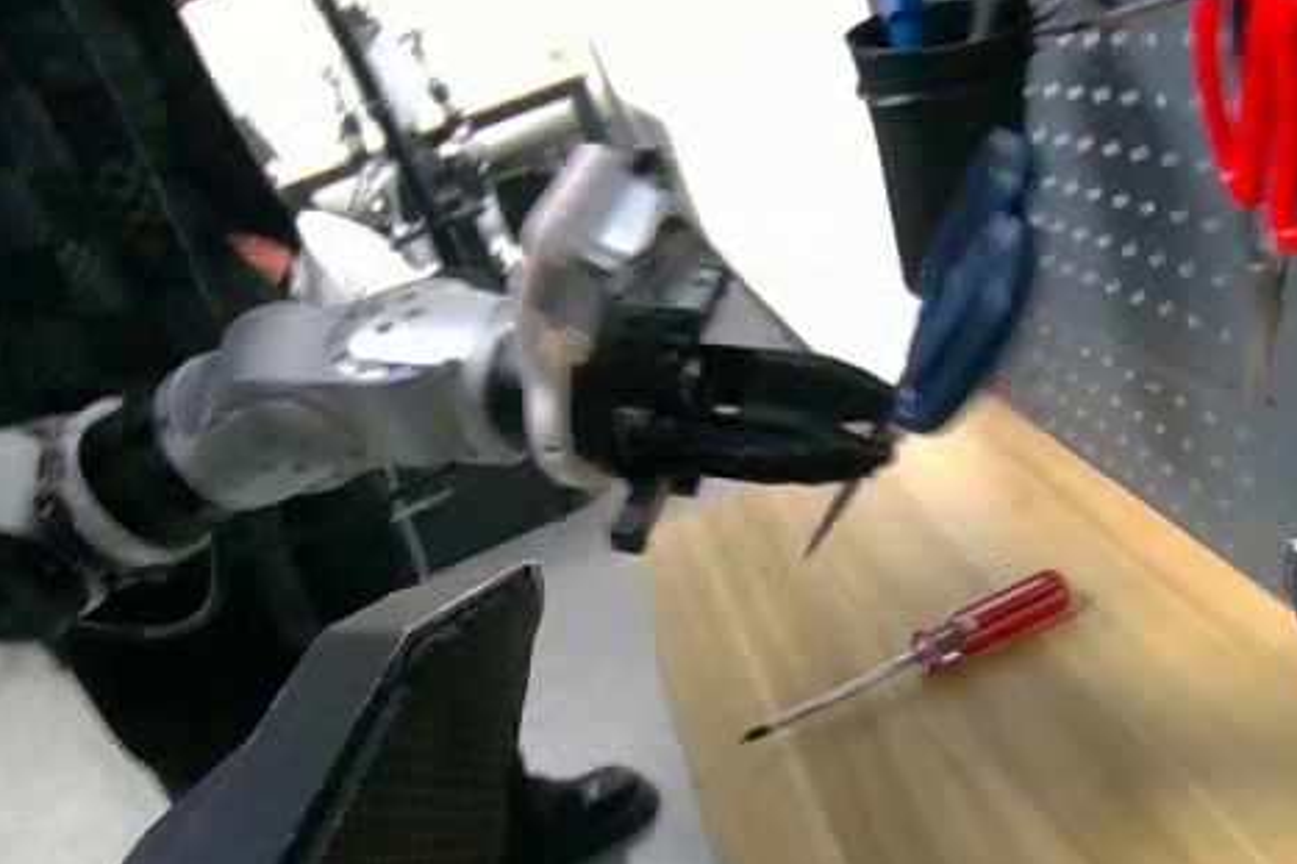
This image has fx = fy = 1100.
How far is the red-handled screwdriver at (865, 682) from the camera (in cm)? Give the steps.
Physical size ≈ 17.9 cm
Opposite edges: (742, 741), (1068, 587)
Size in pixels = √((1068 - 742)² + (741 - 587)²) = 361 px
Depth = focal length × physical size / size in pixels = 1100 × 17.9 / 361 = 54.5 cm
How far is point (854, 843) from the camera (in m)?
0.454
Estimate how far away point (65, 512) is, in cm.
43.1
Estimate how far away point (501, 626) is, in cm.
9.0
